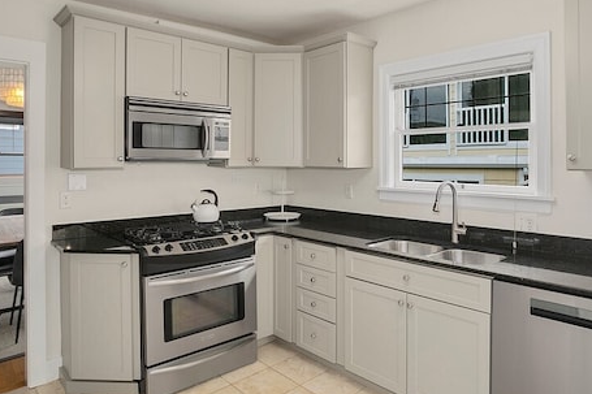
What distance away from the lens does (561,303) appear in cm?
183

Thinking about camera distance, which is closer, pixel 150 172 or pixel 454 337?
pixel 454 337

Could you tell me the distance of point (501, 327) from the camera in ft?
6.71

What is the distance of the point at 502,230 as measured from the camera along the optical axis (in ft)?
8.50

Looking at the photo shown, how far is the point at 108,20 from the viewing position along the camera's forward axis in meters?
2.77

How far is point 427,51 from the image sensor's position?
2.93 meters

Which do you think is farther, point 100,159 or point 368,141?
point 368,141

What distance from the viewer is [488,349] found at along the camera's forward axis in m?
2.11

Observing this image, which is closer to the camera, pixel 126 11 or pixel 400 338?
pixel 400 338

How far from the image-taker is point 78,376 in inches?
110

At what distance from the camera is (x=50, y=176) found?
9.54 feet

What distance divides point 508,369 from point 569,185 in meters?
1.04

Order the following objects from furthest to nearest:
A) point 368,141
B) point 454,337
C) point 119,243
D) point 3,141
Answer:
point 3,141
point 368,141
point 119,243
point 454,337

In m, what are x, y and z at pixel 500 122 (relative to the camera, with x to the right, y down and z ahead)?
(1.31, -0.47, 2.68)

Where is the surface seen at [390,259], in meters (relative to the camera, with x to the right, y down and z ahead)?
(0.55, 0.36, 2.52)

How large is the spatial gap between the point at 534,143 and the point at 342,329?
1.65 meters

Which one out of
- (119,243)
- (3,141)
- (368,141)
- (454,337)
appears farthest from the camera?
(3,141)

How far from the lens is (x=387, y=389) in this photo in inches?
103

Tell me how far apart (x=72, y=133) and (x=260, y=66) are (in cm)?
150

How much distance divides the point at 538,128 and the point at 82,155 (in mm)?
2761

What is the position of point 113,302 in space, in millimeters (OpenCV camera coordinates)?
(-1092, 628, 2721)

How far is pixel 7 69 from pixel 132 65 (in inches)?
66.4

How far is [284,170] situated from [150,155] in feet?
4.86
